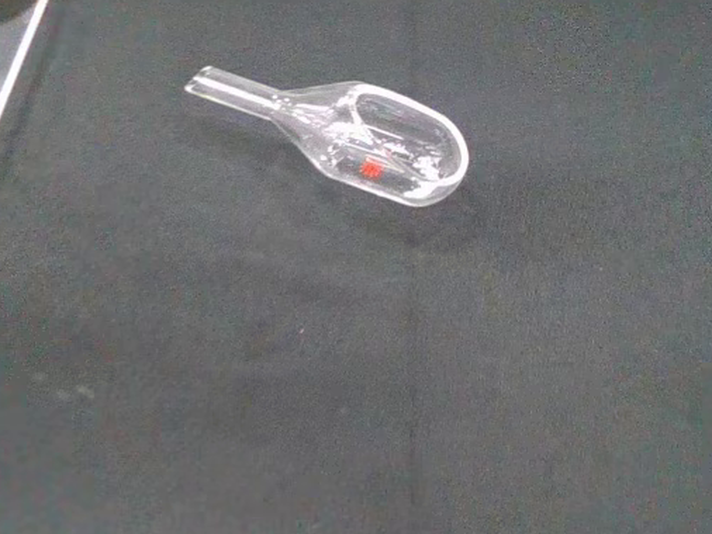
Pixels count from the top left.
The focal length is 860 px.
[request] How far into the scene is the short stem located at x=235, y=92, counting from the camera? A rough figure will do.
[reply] 0.32 m
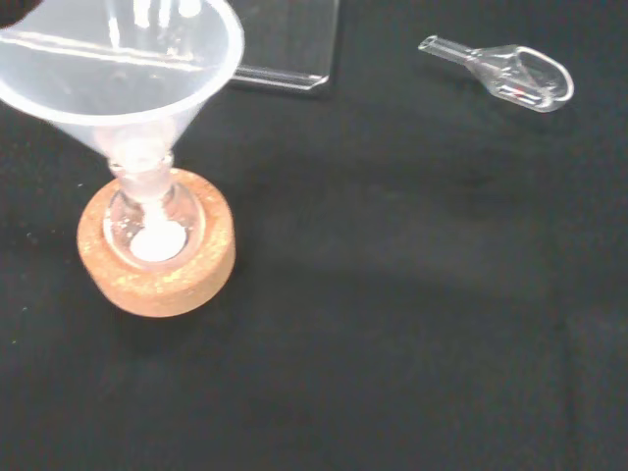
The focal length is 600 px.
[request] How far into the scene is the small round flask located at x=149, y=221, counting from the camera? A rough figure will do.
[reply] 0.30 m
